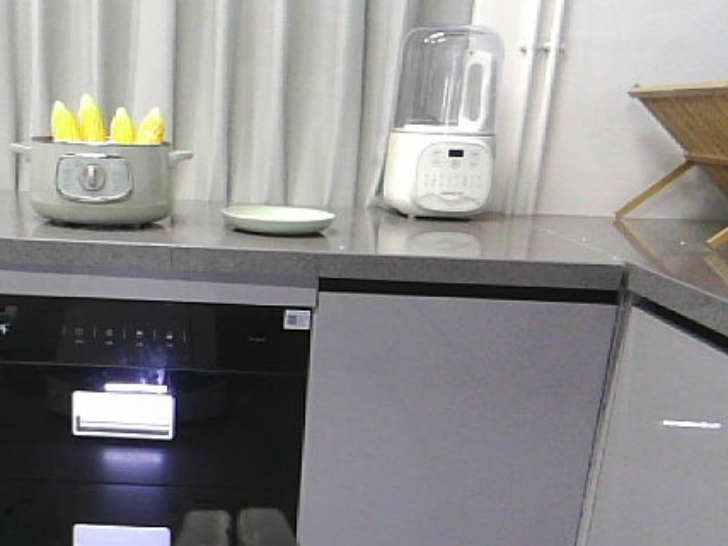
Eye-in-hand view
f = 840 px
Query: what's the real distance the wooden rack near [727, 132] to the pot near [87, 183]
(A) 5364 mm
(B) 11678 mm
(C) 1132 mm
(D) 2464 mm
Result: (C)
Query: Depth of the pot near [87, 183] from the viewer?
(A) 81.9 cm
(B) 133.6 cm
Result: (B)
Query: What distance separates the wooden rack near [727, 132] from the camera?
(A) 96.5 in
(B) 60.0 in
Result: (B)
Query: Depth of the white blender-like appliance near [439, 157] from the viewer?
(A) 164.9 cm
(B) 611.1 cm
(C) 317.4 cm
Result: (A)
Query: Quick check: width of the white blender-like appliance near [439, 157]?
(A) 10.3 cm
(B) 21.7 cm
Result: (B)
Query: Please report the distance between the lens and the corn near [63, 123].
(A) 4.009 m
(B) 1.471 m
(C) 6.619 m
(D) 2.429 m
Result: (B)
